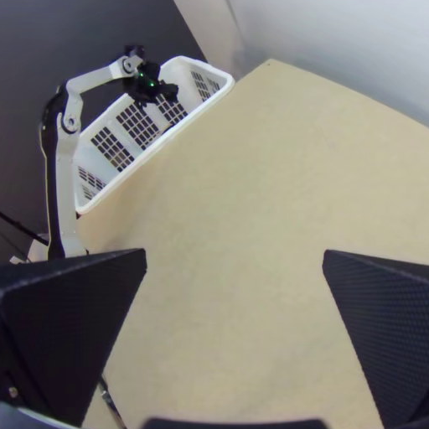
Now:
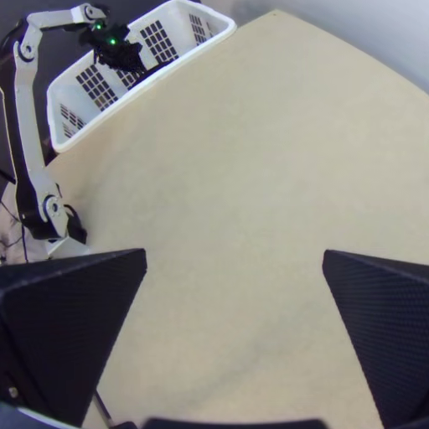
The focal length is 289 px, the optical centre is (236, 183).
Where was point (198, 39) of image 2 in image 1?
[203, 95]
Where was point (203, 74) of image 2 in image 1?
[208, 131]
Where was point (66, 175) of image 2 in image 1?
[90, 234]
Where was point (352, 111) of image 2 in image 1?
[348, 151]
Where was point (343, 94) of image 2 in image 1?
[339, 135]
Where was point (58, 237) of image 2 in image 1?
hidden
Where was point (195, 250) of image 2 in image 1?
[213, 297]
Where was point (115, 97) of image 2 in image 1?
[130, 157]
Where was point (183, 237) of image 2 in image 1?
[201, 286]
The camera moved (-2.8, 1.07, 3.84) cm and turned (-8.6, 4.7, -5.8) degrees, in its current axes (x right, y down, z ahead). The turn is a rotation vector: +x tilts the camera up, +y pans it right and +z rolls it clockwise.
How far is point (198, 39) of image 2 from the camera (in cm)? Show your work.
Match in image 1: (203, 95)
Lens distortion: too large to triangulate
Depth: about 89.2 cm
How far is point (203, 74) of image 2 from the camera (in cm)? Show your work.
Match in image 1: (208, 131)
Lens distortion: too large to triangulate
Depth: about 59.4 cm
